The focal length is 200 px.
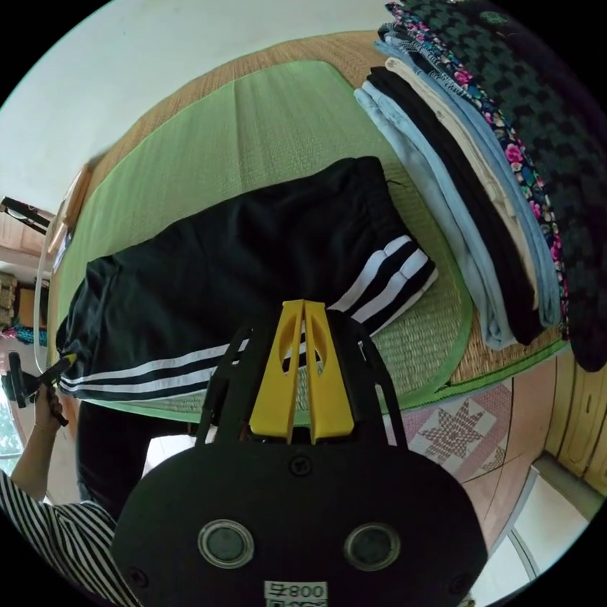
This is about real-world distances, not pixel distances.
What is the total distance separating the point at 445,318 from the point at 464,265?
5.6 cm

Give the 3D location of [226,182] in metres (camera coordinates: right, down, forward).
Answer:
(-0.105, -0.168, 0.241)

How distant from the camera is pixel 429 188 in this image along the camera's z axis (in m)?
0.17

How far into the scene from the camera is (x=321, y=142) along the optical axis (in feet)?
0.72

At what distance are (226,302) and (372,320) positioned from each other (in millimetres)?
147

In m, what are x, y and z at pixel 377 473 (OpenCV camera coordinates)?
(0.020, 0.045, 0.040)

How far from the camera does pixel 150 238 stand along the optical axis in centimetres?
25.6

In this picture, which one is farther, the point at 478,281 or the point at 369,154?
the point at 369,154

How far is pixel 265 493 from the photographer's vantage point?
3.6cm

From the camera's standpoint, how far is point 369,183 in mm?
174

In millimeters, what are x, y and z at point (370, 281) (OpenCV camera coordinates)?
(57, -19, 166)

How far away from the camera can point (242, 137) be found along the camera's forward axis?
254mm

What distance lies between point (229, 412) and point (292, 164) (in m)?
0.27

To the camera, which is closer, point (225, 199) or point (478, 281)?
point (478, 281)

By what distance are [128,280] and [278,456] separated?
366mm

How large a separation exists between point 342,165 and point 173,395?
32.7 centimetres

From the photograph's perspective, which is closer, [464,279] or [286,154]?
[464,279]

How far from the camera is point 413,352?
0.532ft

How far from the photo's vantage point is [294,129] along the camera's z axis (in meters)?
0.23

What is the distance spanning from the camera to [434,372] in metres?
0.15

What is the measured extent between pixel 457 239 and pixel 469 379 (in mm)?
137
